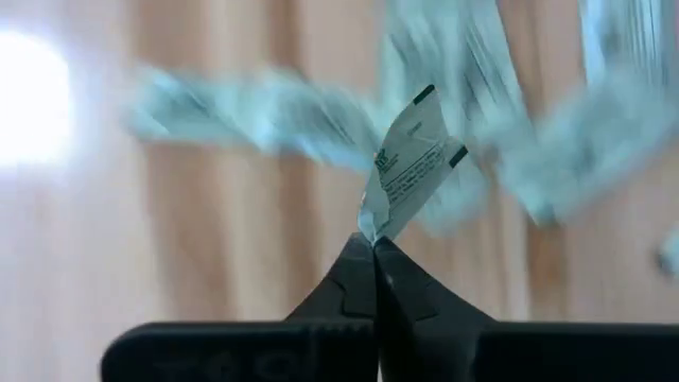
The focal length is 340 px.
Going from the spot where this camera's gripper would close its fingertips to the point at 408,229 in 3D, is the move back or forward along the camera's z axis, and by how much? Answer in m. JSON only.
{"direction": "forward", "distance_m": 0.037}

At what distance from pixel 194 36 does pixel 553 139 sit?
0.16 meters

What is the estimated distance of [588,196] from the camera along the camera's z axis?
132mm

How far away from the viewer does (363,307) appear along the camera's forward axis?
64mm

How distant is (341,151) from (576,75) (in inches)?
3.78

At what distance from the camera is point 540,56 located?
0.435 ft

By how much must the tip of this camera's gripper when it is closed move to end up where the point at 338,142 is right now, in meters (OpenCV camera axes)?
(-0.012, -0.041, 0.039)

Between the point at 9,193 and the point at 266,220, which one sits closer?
the point at 266,220

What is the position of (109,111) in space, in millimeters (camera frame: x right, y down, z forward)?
(-116, -41, 170)

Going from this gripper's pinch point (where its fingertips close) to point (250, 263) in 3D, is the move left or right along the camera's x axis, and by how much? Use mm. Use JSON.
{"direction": "left", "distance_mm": 53}

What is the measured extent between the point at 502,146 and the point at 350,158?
0.06 meters

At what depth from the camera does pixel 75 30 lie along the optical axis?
0.17m

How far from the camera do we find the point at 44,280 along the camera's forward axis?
0.18 metres

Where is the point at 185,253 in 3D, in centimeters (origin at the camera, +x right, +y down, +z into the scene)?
(-7.6, 2.9, 16.6)

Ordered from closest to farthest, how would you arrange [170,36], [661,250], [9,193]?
[661,250], [170,36], [9,193]

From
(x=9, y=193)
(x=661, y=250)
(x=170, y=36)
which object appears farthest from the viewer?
(x=9, y=193)

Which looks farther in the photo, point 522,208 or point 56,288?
point 56,288

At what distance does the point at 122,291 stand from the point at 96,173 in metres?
0.06

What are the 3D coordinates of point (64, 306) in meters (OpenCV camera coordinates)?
(-0.148, 0.060, 0.181)

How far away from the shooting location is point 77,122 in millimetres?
174

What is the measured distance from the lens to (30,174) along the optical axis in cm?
18.0

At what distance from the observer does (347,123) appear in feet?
0.48

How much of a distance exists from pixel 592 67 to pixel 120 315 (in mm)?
241

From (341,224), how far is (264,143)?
0.164 feet

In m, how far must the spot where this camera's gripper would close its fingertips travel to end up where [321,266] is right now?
0.05

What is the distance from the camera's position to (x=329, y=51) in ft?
0.49
